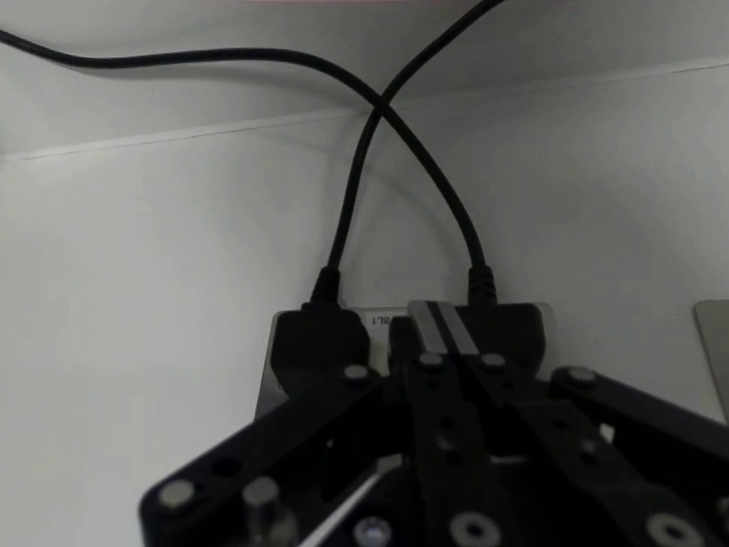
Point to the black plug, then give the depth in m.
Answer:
[512, 338], 0.229 m

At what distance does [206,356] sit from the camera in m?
0.287

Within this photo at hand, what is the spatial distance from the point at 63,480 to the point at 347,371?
8.82 inches

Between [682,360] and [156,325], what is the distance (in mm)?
273

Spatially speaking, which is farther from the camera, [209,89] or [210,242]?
[209,89]

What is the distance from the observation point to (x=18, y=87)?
1.217ft

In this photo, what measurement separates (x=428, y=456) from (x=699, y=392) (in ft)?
0.637

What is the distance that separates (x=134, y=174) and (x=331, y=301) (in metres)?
0.219

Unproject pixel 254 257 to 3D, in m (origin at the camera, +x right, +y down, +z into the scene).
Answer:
(-0.069, -0.010, 0.320)

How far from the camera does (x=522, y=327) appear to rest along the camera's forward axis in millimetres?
232

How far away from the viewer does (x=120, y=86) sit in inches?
14.41

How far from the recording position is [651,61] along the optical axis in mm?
328

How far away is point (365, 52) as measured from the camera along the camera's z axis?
32.9cm

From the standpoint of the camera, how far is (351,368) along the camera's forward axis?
0.124 meters

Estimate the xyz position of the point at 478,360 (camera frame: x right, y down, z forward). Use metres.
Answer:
(0.028, 0.022, 0.132)

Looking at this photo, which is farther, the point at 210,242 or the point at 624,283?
the point at 210,242

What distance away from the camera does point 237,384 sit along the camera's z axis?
0.274 metres

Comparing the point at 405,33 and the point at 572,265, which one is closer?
the point at 572,265
